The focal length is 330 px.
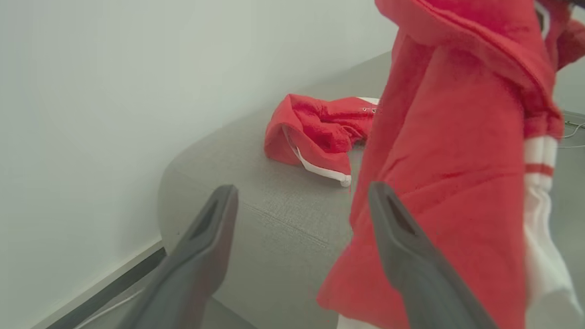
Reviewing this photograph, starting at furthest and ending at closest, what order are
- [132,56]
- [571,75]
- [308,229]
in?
[571,75] → [132,56] → [308,229]

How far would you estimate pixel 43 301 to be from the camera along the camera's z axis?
0.614 metres

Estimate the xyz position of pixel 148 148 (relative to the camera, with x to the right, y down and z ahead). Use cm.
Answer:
(-29.2, -3.2, 68.0)

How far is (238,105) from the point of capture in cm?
84.5

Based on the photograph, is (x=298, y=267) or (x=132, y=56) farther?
(x=132, y=56)

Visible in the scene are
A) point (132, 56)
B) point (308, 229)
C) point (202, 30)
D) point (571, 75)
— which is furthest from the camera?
point (571, 75)

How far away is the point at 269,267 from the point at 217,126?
0.455 m

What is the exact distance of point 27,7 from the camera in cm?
42.8

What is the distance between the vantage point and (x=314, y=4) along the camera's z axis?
0.938 m

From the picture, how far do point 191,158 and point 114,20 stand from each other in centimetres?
25.7

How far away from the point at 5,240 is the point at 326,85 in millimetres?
710

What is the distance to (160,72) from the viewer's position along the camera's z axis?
0.631m

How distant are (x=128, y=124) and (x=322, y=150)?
396 millimetres

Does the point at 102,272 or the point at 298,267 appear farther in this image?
the point at 102,272

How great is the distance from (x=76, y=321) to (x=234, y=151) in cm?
47.6

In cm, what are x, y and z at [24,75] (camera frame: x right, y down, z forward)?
(-37.7, -12.5, 45.8)

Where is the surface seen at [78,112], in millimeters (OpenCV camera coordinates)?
(-348, -85, 539)

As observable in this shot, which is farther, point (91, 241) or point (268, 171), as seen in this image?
point (91, 241)

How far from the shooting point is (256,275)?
0.472 metres

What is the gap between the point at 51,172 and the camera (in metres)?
0.540

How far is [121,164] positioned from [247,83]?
0.358 metres

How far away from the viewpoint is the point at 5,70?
43.7cm

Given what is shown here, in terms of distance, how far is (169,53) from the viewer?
0.628 metres
